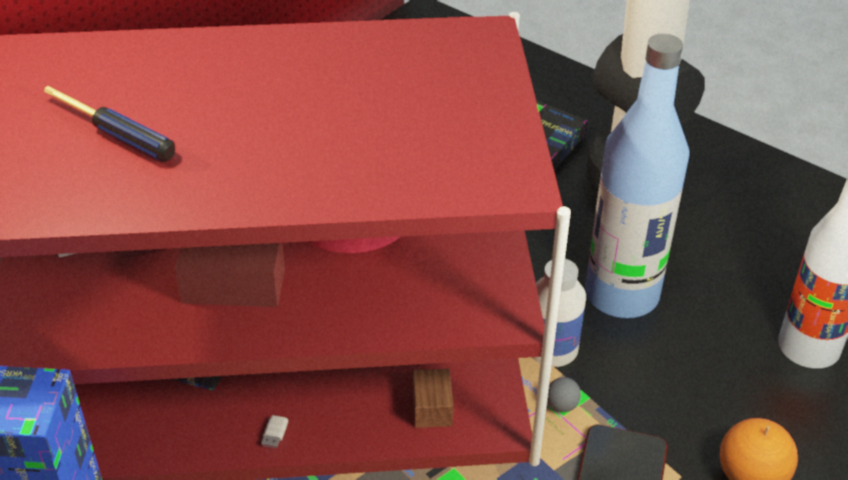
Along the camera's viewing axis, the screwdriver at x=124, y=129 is 90.1 cm out.
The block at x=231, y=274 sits 96.3 cm from the camera.
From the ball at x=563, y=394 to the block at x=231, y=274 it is 32.8 cm.
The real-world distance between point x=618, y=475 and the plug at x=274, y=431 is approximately 30.5 cm.
